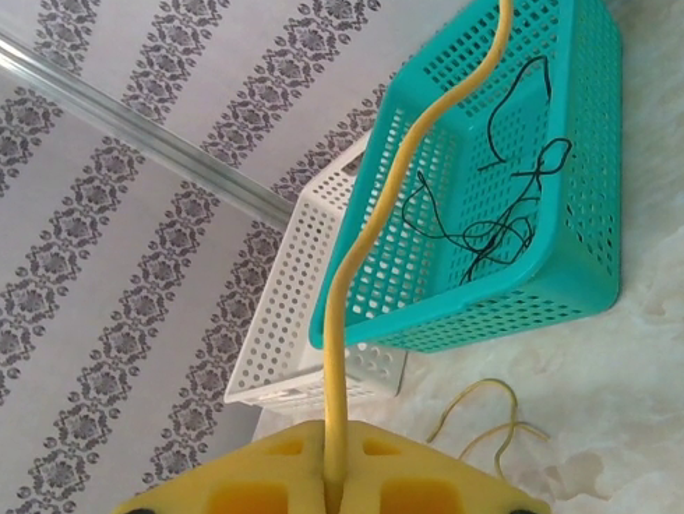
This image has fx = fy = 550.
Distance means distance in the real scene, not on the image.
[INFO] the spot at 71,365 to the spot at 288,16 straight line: 52.2 centimetres
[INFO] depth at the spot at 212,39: 67.8 centimetres
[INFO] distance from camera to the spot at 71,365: 72.0 centimetres
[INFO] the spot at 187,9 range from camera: 64.6 centimetres
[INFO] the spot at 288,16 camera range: 61.9 centimetres
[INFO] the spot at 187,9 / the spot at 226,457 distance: 67.6 centimetres
